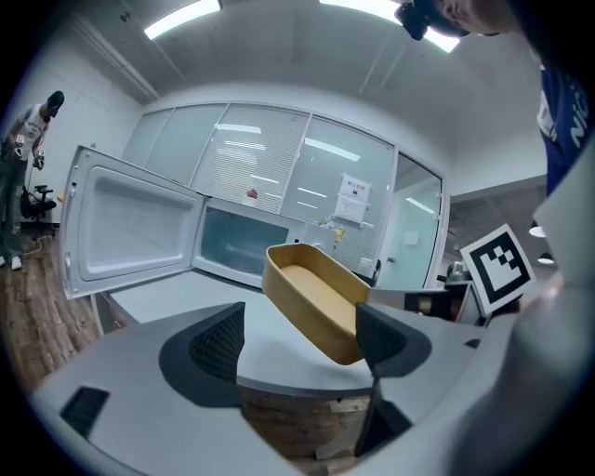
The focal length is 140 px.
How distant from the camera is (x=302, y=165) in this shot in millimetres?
1347

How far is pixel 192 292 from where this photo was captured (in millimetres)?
293

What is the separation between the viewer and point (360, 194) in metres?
1.367

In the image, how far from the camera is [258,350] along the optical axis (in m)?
0.200

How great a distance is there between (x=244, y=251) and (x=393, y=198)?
70.10 inches

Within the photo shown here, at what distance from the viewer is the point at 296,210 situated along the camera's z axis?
1.351 meters

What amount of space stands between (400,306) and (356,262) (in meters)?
1.371

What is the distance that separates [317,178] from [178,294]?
139.9 cm

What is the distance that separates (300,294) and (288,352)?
0.188 meters

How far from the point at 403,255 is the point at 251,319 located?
200.9 centimetres

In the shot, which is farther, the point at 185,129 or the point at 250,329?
the point at 185,129

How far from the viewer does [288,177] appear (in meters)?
1.342

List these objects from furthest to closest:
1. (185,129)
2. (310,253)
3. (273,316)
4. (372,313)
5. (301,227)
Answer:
1. (185,129)
2. (301,227)
3. (273,316)
4. (310,253)
5. (372,313)

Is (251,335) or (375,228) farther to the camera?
(375,228)

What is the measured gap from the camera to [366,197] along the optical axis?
53.97 inches

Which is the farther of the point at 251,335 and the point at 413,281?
the point at 413,281

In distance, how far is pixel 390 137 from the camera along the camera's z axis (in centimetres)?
136.9

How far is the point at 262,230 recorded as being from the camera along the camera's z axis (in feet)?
1.409

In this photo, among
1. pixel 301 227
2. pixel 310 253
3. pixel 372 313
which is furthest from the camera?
pixel 301 227

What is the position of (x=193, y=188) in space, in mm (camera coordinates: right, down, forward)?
(-1179, -555, 1312)

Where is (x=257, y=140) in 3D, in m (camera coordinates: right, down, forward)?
(-0.450, -1.064, 1.331)

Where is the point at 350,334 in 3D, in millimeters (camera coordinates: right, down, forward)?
(42, 79, 98)

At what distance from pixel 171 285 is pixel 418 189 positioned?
2444 mm
